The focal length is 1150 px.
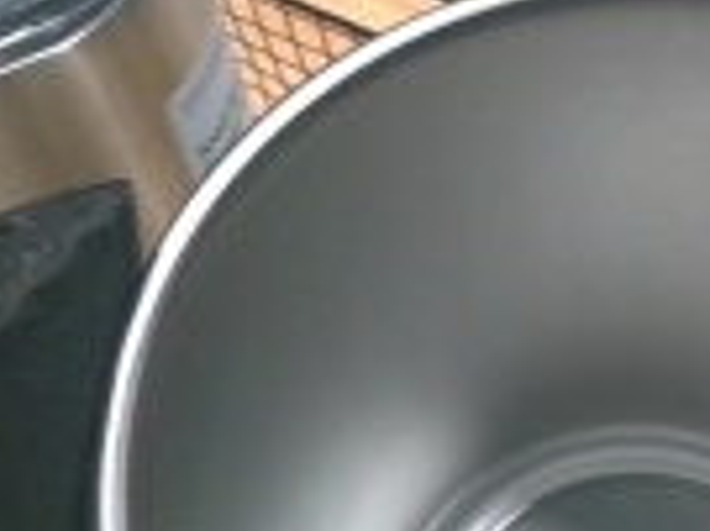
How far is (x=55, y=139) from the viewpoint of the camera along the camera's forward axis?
225 millimetres

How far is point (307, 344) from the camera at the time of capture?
95 mm

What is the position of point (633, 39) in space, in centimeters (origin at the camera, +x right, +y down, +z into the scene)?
(2.3, -1.9, 9.3)

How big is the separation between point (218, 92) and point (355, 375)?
0.16 m

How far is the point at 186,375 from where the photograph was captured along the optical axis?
86 millimetres

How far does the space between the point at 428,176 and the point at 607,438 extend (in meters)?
0.04

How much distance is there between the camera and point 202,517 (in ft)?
0.29

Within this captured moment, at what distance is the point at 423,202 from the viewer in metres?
0.10

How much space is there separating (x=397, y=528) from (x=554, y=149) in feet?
0.12

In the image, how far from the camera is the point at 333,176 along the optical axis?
0.09 meters

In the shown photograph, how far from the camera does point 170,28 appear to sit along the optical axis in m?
0.23

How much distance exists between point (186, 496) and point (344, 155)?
0.092 feet

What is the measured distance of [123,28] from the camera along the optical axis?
0.724 ft

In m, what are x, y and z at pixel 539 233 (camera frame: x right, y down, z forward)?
(0.017, -0.003, 0.101)

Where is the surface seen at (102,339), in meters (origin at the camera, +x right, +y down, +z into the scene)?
(-0.017, 0.005, 0.085)

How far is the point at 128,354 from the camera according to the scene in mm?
81

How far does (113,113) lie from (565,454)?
13.9cm
